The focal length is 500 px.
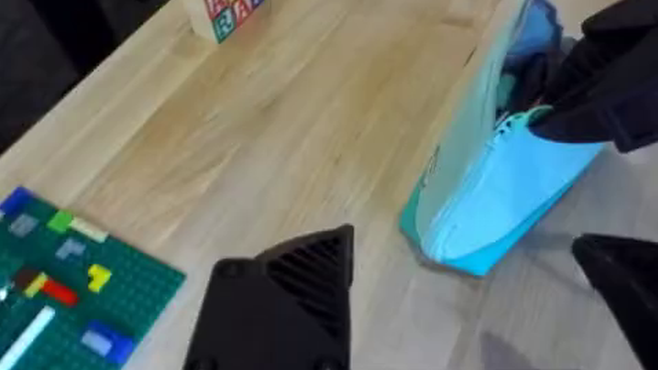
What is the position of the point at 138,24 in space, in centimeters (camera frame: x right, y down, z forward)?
(-65.9, -55.8, 180.1)

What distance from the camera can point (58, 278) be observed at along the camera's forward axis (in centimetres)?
38.0

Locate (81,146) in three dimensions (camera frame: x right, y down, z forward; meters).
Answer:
(-0.215, -0.033, 0.454)

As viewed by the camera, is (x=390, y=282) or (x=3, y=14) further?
(x=3, y=14)

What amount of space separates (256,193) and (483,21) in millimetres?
295

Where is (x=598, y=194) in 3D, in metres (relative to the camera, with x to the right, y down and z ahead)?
(0.217, 0.008, 0.392)

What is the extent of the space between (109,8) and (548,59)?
179.9cm

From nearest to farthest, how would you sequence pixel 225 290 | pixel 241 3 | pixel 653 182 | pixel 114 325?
pixel 225 290 → pixel 114 325 → pixel 653 182 → pixel 241 3

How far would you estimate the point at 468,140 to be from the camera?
31.6 centimetres

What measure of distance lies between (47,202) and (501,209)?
353 millimetres

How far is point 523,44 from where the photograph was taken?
412 mm

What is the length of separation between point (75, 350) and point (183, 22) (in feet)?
1.103

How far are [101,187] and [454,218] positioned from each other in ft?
0.957

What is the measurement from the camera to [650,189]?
391 mm

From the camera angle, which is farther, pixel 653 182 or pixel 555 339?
pixel 653 182

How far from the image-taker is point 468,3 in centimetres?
52.6

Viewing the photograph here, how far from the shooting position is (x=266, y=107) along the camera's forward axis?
46.5 centimetres

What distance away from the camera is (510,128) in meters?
0.303

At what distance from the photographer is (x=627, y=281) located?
14.4 centimetres

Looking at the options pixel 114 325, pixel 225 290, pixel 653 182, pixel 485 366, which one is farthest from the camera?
pixel 653 182

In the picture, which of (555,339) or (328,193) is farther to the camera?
(328,193)

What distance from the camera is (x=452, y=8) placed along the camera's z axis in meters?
0.522

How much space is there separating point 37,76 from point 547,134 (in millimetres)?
1751
